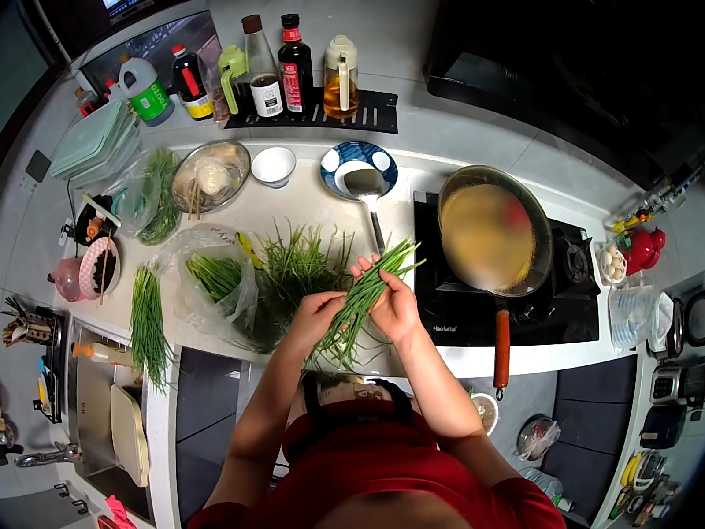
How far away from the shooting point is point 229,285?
609 millimetres

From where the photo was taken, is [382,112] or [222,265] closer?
[382,112]

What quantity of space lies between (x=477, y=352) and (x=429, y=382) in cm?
32.8

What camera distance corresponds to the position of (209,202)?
2.393ft

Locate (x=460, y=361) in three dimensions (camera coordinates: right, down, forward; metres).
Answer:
(0.276, 0.242, 0.615)

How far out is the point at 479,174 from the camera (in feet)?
1.92

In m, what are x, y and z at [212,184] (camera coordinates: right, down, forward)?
(-0.408, -0.237, 0.698)

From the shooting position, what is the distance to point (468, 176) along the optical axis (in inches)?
23.17

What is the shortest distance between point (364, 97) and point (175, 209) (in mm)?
596

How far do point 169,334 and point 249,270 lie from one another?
0.33 m

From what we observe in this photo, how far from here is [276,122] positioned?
1.800 ft

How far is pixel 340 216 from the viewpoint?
2.373 ft

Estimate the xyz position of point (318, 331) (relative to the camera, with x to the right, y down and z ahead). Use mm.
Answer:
(-49, 98, 385)

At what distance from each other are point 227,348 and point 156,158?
2.122ft

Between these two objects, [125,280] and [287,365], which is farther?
[125,280]

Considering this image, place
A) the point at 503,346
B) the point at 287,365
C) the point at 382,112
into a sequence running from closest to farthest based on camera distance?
the point at 287,365, the point at 503,346, the point at 382,112

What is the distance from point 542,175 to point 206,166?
3.646 ft

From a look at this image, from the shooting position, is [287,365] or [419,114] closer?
[287,365]

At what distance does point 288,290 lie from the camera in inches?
24.29

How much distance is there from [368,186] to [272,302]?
37.0cm

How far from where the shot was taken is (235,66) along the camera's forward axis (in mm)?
404

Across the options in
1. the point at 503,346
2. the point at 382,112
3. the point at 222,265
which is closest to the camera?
the point at 503,346

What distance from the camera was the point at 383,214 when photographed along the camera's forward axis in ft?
2.50
